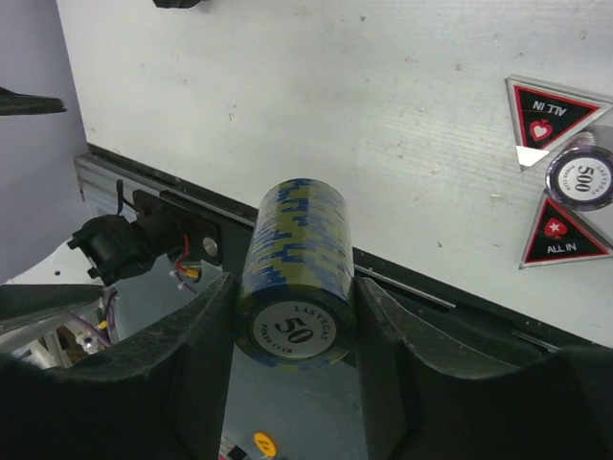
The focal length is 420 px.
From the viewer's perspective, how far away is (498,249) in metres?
0.358

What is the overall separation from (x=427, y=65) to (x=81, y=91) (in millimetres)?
589

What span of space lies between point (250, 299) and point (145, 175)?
0.599m

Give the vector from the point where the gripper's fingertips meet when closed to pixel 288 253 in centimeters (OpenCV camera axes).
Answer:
(-0.1, -1.1, -1.9)

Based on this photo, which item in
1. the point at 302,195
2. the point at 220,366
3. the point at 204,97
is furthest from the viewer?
the point at 204,97

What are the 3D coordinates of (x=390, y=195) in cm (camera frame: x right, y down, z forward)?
(8.1, -3.4, 40.3)

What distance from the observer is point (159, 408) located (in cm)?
6.5

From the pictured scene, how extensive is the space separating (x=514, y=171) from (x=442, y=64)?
0.102 m

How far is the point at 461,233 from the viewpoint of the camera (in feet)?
1.227

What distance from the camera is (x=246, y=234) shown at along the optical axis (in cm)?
55.2

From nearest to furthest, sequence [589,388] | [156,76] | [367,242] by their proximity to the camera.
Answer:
[589,388] < [367,242] < [156,76]

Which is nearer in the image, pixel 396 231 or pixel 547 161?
pixel 547 161

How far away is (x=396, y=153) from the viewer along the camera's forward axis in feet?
1.256

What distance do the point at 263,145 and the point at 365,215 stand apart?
14.5 centimetres

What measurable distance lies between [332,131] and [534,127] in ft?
0.597

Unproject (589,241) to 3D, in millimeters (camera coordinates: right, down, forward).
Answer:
(210, 8, 308)

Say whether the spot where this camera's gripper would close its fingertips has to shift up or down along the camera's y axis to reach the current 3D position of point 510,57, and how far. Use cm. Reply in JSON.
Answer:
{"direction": "up", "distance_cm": 14.3}

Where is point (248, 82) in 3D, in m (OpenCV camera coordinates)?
(-0.064, -0.162, 0.456)

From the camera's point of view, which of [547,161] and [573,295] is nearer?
[547,161]

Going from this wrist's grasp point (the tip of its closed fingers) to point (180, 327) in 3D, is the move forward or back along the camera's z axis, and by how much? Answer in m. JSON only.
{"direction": "back", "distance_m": 0.057}

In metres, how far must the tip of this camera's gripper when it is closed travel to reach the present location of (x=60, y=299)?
0.130

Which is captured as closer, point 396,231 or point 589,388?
point 589,388

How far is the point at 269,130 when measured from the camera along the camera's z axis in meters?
0.465

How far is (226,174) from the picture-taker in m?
0.538

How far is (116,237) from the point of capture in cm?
53.3

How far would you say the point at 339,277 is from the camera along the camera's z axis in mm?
129

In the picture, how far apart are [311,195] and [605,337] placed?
310 millimetres
